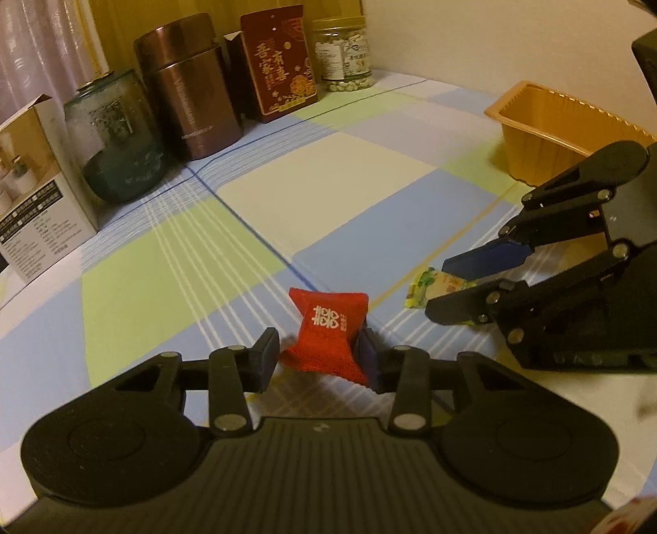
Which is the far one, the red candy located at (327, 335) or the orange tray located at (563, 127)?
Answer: the orange tray
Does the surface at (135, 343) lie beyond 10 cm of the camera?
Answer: yes
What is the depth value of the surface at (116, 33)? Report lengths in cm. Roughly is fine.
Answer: roughly 27 cm
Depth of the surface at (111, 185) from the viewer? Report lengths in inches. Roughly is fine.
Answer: roughly 12 in
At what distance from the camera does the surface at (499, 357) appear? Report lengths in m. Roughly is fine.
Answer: roughly 0.14 m
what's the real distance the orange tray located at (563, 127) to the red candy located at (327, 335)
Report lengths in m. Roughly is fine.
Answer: roughly 0.40 m
